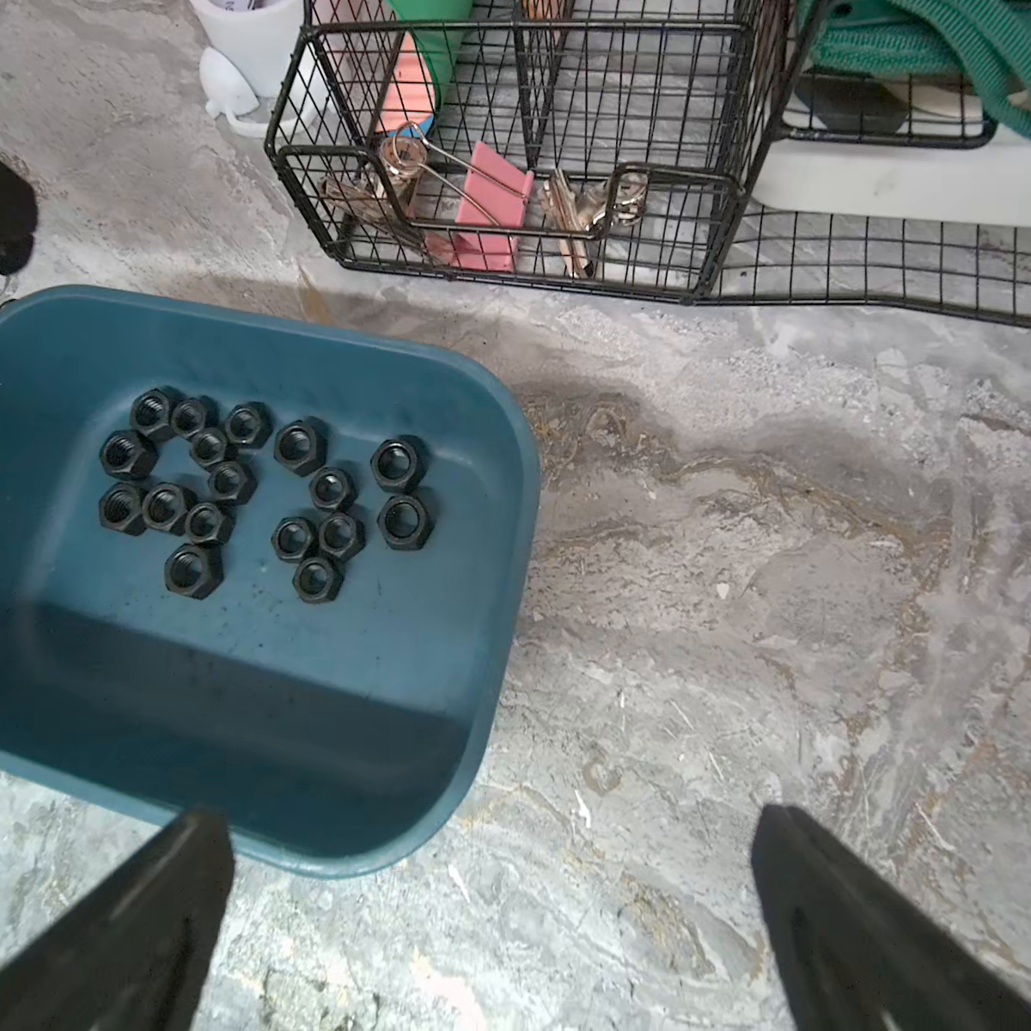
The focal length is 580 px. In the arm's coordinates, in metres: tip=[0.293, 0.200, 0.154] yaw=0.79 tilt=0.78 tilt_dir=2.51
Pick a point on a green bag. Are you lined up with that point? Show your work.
Green bag: pixel (1019, 45)
Going straight down, the gripper lands at: (550, 759)
Offset right in the picture ≈ 0.142 m
Offset up in the picture ≈ 0.187 m
Picture right, in the arm's axes = (cos(yaw), sin(yaw)) = (cos(0.79), sin(0.79)) = (0.704, 0.710)
Picture up, in the arm's axes = (-sin(yaw), cos(yaw)) = (-0.710, 0.704)
Move = offset right × picture right + offset up × picture up = 0.142 × (0.704, 0.710) + 0.187 × (-0.710, 0.704) = (-0.033, 0.232) m
Target = tip + move = (0.293, 0.200) + (-0.033, 0.232) = (0.260, 0.432) m
Distance to move = √((-0.033)² + 0.232²) = 0.234 m
Lined up (within 0.02 m)? 0.234 ≥ 0.02, so no
